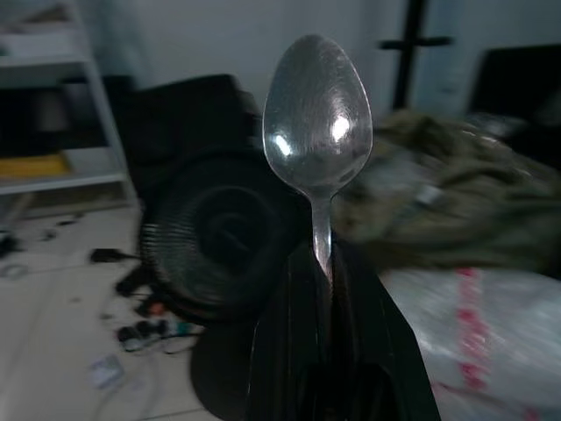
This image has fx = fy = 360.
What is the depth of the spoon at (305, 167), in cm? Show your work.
Actual size: about 3.2 cm
Endpoints: (270, 167), (362, 167)
Size in the image = 362 - 270 = 92 px
Distance from the camera = focal length * actual size / size in the image = 360 * 3.2 / 92 = 12.5 cm
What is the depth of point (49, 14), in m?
1.015
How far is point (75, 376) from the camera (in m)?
0.889
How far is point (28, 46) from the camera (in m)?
1.007
